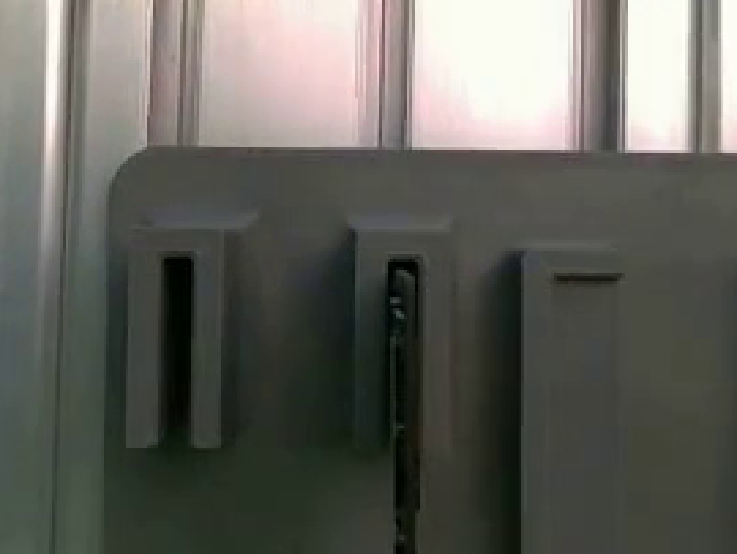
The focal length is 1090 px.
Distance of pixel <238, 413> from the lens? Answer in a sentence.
The camera sees pixel <238, 413> at a depth of 7.7 inches.
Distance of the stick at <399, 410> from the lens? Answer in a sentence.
The camera sees the stick at <399, 410> at a depth of 6.9 inches.
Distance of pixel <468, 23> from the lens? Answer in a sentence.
The camera sees pixel <468, 23> at a depth of 7.8 inches.
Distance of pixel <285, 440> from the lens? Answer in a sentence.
The camera sees pixel <285, 440> at a depth of 7.7 inches.
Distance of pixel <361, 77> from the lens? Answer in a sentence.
The camera sees pixel <361, 77> at a depth of 7.8 inches.
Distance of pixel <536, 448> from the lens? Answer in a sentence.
The camera sees pixel <536, 448> at a depth of 7.3 inches.
